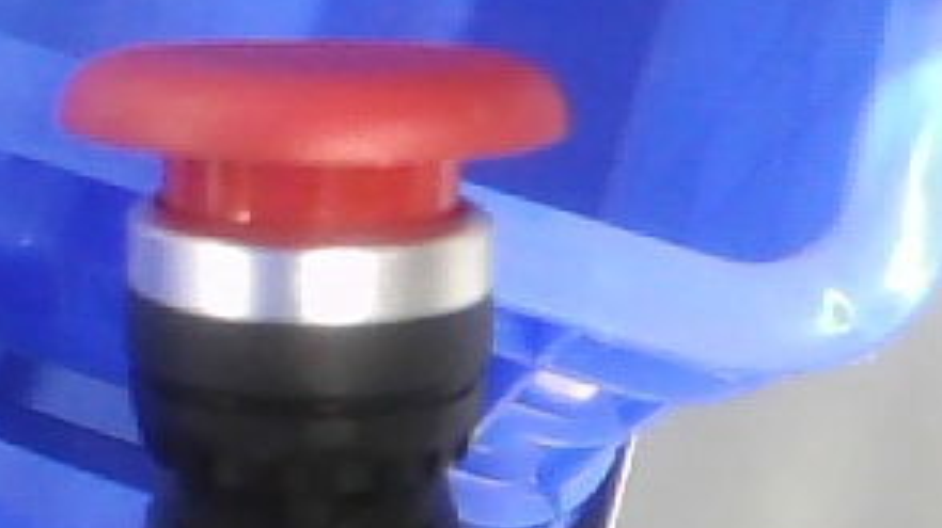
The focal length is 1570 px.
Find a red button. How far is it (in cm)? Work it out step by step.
Position in the image: (289, 142)
Edge pixels: (107, 144), (549, 144)
Apparent span = 549 - 107 = 442 px
Real span: about 3.2 cm
Distance = focal length * real span / apparent span = 1570 * 3.2 / 442 = 11.4 cm
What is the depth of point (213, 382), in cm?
11.3
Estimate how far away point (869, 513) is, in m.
1.09
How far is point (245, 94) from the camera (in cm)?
10.7
